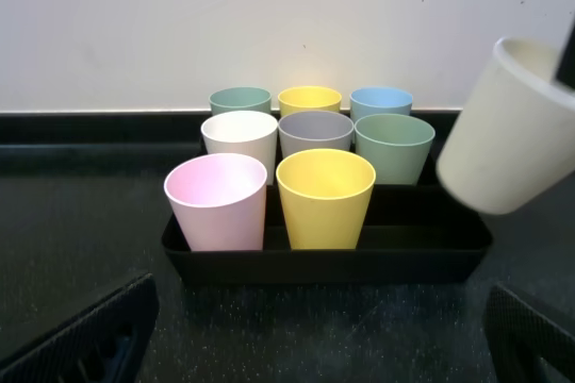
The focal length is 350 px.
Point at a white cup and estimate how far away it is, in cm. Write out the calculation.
Location: (237, 129)
Opposite edges: (205, 143), (275, 149)
Size in pixels = √((275 - 205)² + (149 - 143)²) = 70 px
True size ≈ 6.5 cm
Depth = focal length × true size / size in pixels = 350 × 6.5 / 70 = 32.5 cm
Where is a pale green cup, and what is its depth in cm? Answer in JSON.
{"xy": [391, 134], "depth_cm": 36.3}
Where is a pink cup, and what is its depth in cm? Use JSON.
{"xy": [214, 186], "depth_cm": 29.2}
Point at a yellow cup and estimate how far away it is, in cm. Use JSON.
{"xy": [325, 176], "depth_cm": 29.8}
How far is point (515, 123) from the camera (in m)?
0.162
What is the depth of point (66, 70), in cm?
44.6
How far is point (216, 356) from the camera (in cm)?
23.0
